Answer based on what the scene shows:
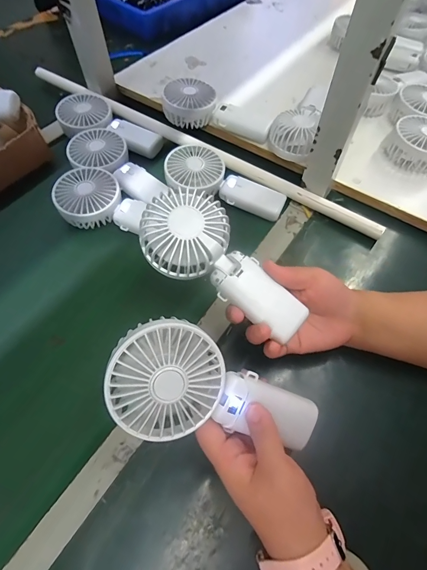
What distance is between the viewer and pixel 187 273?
1.033ft

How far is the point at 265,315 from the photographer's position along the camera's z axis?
0.30 m

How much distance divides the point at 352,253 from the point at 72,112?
1.589ft

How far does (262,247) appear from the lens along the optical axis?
43.7cm

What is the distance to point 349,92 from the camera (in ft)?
1.06

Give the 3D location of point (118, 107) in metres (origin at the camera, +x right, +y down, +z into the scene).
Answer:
(-0.164, -0.308, 0.547)

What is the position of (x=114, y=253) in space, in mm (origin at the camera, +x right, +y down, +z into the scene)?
(-131, -43, 430)

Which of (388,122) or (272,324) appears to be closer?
(272,324)

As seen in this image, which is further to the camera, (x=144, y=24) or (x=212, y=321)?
(x=144, y=24)

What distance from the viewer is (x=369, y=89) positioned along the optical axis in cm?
31.9

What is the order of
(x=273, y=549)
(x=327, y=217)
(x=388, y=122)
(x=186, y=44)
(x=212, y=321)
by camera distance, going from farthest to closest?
(x=186, y=44) > (x=388, y=122) > (x=327, y=217) > (x=212, y=321) > (x=273, y=549)

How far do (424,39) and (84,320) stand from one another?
0.81m

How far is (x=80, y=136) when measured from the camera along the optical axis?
19.05 inches

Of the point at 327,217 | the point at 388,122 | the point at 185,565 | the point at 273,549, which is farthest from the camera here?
the point at 388,122

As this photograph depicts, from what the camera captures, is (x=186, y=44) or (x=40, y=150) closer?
(x=40, y=150)

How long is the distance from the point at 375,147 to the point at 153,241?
1.407 ft

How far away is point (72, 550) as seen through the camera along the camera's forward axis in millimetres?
286

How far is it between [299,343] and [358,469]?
0.416 ft

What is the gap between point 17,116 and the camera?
49.4cm

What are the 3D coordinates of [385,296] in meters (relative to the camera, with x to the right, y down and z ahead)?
(0.177, 0.011, 0.335)

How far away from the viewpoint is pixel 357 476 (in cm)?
31.2

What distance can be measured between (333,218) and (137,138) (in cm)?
33.2

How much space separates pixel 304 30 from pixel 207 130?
42.0cm
